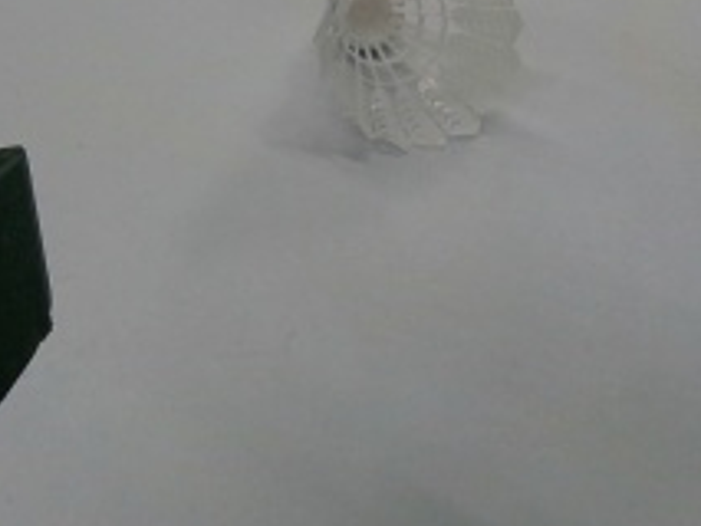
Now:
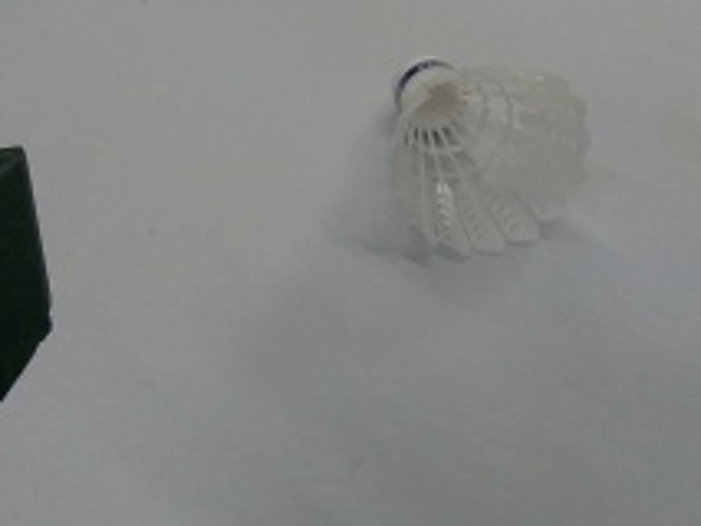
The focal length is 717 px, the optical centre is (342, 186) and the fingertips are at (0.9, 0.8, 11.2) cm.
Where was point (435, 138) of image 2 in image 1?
[372, 53]
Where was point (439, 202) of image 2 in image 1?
[377, 106]
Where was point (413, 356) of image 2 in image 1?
[350, 240]
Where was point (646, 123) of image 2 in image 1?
[586, 36]
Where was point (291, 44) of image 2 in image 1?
out of view
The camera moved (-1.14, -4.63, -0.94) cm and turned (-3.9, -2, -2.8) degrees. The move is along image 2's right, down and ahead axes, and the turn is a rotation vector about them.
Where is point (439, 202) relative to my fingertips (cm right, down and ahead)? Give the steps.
Same point in image 1: (377, 106)
Lens distortion: small
Corrected for the turn = (377, 106) rotated by (3.9, 2, 2.8) degrees = (408, 58)
Disparity in y = 58 - 202 = -144 px
Pixels from centre = 58 - 186 = -128 px
Depth = (focal length * move down - pixels from centre * move ahead) / disparity = (717 * (-4.63) - (-128) * (-0.94)) / (-144) = (-3319.71 - 120.32) / (-144) = -3440.03 / (-144) = 23.9 cm
Right of the camera = (x - centre x) * depth / focal length = (439 - 342) * 23.9 / 717 = 3.2 cm
Down from the camera = (y - centre y) * depth / focal length = (202 - 186) * 23.9 / 717 = 0.5 cm
Offset = (right, down, depth) - fingertips = (3.2, 0.5, 23.9) - (0.9, 0.8, 11.2) = (2.3, -0.3, 12.7) cm
Is that point where the fingertips would close? no
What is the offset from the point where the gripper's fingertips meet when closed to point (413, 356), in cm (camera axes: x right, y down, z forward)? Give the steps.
Same point in image 1: (350, 240)
Lens distortion: small
Corrected for the turn = (350, 240) rotated by (3.9, 2, 2.8) degrees = (374, 192)
Disparity in y = 192 - 356 = -164 px
Pixels from centre = 192 - 186 = 6 px
Depth = (focal length * move down - pixels from centre * move ahead) / disparity = (717 * (-4.63) - 6 * (-0.94)) / (-164) = (-3319.71 - (-5.64)) / (-164) = -3314.07 / (-164) = 20.2 cm
Right of the camera = (x - centre x) * depth / focal length = (413 - 342) * 20.2 / 717 = 2.0 cm
Down from the camera = (y - centre y) * depth / focal length = (356 - 186) * 20.2 / 717 = 4.8 cm
Offset = (right, down, depth) - fingertips = (2.0, 4.8, 20.2) - (0.9, 0.8, 11.2) = (1.1, 4.0, 9.0) cm
Is that point where the fingertips would close? no
